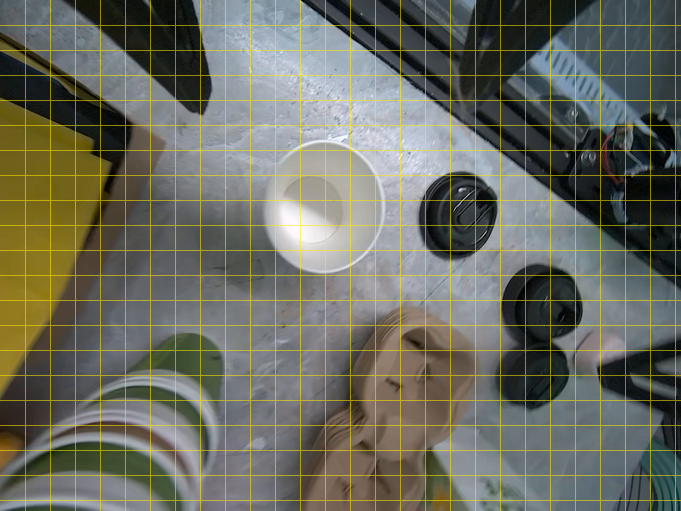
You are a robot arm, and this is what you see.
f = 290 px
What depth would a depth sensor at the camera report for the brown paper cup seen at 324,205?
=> 11 inches or so.
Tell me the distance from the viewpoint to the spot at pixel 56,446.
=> About 5 inches.
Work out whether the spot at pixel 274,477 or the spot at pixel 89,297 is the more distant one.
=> The spot at pixel 274,477 is the more distant one.
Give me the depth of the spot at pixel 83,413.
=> 6 inches from the camera.
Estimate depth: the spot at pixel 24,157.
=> Looks like 8 inches.
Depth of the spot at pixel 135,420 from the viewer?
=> It's about 6 inches away.
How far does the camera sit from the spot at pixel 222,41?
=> Around 10 inches.
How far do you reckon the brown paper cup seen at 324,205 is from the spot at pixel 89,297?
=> About 9 inches.
